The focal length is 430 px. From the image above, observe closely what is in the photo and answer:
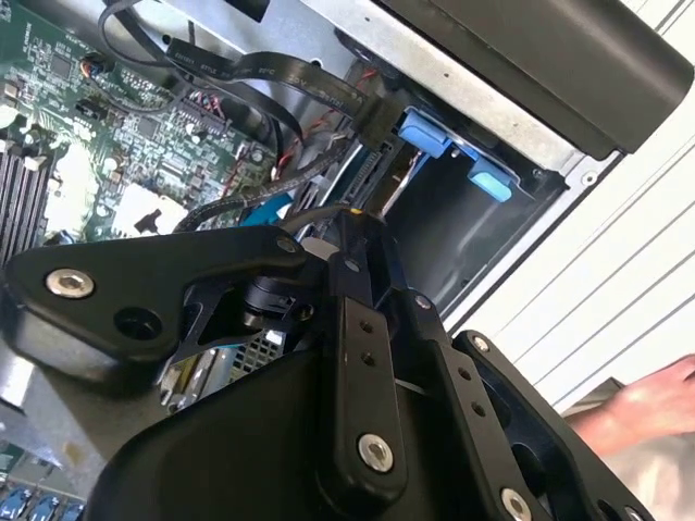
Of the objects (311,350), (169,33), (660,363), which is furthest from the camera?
(660,363)

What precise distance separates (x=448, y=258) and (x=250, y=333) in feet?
0.415

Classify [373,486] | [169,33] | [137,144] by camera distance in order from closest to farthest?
[373,486]
[169,33]
[137,144]

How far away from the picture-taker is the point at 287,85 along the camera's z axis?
11.2cm

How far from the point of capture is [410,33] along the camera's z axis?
124 millimetres

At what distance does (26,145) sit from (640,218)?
1.477ft

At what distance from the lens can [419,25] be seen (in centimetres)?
12.3

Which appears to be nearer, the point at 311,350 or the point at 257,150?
the point at 311,350

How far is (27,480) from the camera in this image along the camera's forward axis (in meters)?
0.325

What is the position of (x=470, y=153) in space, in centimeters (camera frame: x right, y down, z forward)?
(4.8, -4.2, 17.0)

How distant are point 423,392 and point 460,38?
9.9cm

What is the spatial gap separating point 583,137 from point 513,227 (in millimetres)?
44

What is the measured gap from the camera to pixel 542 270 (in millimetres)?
358

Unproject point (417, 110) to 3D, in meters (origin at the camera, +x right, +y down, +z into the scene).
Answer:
(0.024, -0.052, 0.150)

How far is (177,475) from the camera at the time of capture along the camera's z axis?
5.7cm

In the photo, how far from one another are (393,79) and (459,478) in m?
0.130

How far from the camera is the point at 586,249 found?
346 mm

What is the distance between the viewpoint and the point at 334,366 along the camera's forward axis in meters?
0.081

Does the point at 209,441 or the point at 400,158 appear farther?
the point at 400,158

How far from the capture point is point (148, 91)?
0.277m

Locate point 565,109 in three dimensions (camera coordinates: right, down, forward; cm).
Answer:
(6.8, -4.7, 13.4)

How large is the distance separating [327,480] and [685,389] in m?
0.656

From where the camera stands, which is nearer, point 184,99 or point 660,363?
point 184,99
